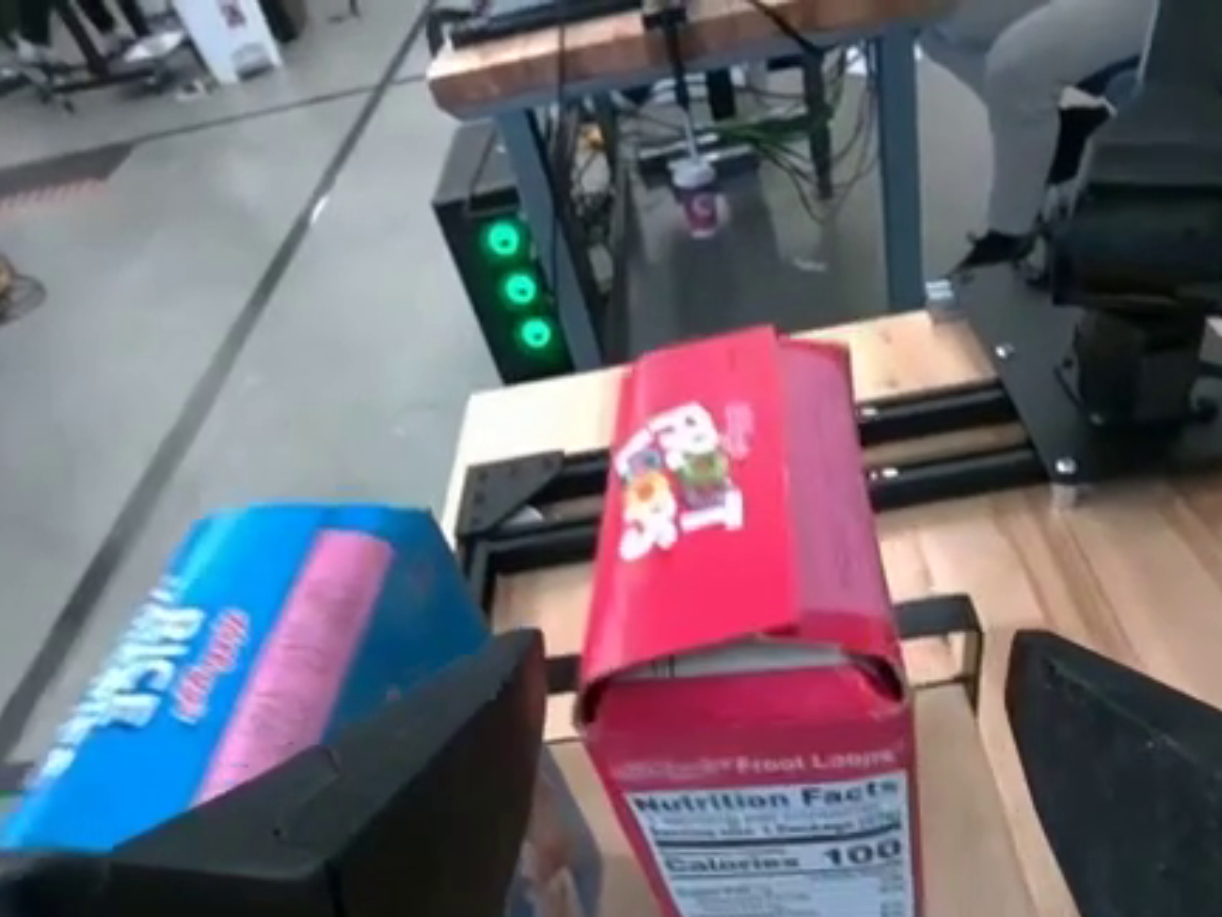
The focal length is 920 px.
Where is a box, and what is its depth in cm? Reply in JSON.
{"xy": [746, 703], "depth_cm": 10.8}
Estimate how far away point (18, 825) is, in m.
0.106
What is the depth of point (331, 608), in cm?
12.2
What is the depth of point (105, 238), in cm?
347.5
